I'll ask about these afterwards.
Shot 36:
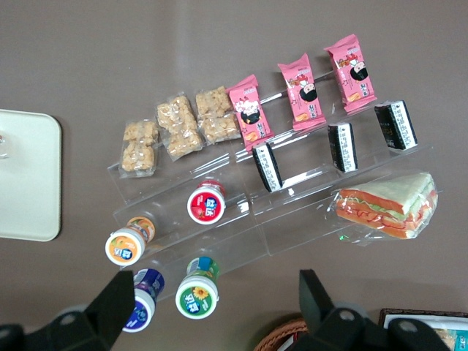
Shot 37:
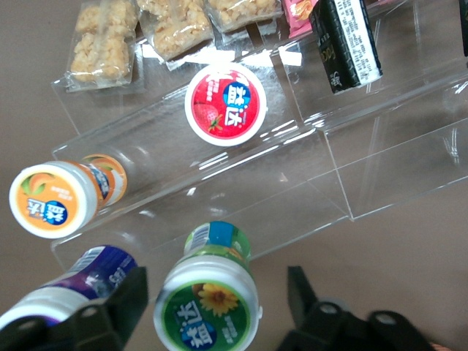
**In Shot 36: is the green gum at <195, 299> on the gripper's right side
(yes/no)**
No

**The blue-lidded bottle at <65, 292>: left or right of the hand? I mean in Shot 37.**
left

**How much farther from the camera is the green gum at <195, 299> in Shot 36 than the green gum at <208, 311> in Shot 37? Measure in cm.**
22.8

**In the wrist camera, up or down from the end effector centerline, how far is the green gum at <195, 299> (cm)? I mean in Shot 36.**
down: 13.6

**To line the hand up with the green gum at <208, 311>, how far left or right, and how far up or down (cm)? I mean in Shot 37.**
left: 0.5; down: 1.3

